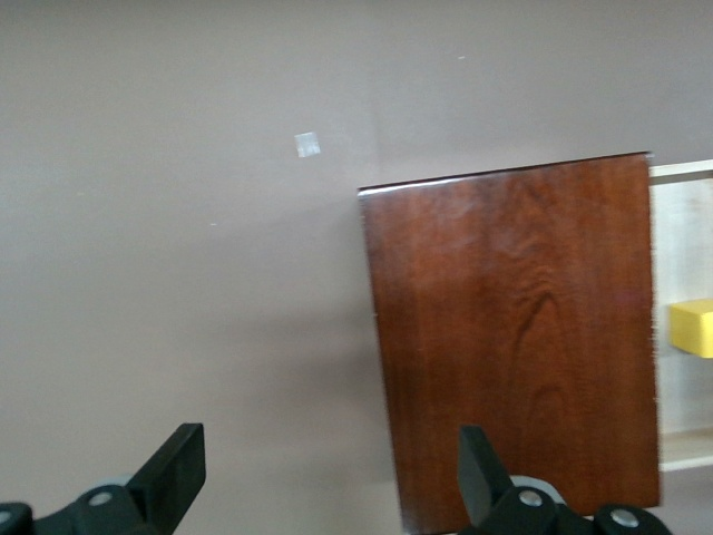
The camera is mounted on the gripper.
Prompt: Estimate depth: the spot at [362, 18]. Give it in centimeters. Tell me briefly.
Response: Along the camera's viewing axis, the spot at [362, 18] is 54.6 centimeters out.

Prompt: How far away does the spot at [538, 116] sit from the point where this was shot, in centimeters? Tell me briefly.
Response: From the viewpoint of this photo, the spot at [538, 116] is 56.6 centimeters away.

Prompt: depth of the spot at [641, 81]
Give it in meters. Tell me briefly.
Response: From the viewpoint of this photo, the spot at [641, 81] is 0.561 meters away.

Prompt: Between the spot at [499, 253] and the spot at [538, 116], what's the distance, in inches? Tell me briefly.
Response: A string stretched from the spot at [499, 253] to the spot at [538, 116] would measure 11.3 inches.

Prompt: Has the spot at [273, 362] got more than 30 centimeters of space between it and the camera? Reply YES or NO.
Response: YES

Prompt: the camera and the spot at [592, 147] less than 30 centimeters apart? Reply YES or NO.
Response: NO

